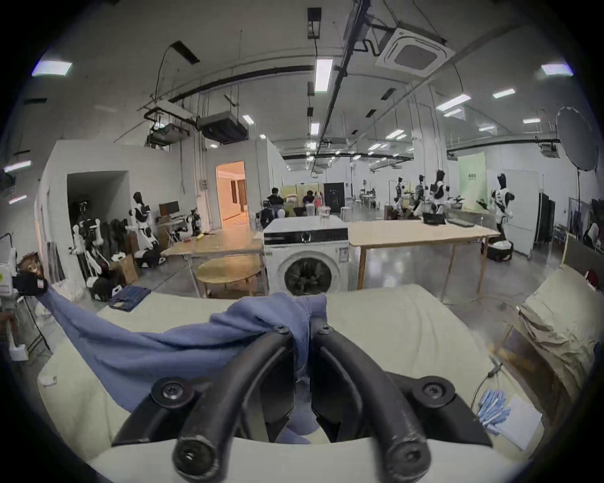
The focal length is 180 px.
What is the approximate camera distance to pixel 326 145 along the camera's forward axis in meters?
7.43

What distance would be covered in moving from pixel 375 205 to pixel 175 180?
7577mm

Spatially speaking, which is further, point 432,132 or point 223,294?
point 432,132

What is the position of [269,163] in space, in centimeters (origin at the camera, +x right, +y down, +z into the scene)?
(-114.0, -271.0, 581.1)

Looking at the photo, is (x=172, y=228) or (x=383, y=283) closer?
(x=383, y=283)

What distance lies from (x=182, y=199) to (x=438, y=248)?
735.8 centimetres

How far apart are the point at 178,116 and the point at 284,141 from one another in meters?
5.37

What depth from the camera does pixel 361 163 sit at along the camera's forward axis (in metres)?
7.03

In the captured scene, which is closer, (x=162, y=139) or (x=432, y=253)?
(x=432, y=253)

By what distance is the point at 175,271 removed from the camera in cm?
264.9

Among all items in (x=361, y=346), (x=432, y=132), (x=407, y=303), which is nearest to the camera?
(x=361, y=346)

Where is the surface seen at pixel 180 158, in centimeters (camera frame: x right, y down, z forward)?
(-414.4, -284.2, 479.0)

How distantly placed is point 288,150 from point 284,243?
7934 millimetres

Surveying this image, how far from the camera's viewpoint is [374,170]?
6989 millimetres

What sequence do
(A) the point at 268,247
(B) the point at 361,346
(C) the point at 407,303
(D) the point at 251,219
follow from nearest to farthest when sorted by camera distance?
(B) the point at 361,346
(C) the point at 407,303
(A) the point at 268,247
(D) the point at 251,219

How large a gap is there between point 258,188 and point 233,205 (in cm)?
162.7

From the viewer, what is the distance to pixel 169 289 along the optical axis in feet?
6.71

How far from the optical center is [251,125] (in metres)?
7.28

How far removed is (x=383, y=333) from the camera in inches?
22.73

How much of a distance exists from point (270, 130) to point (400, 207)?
22.066 ft

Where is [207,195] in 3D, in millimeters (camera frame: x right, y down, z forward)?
(-3434, -1688, 5782)

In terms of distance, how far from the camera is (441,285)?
1.78 meters

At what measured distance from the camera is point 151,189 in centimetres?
387.6
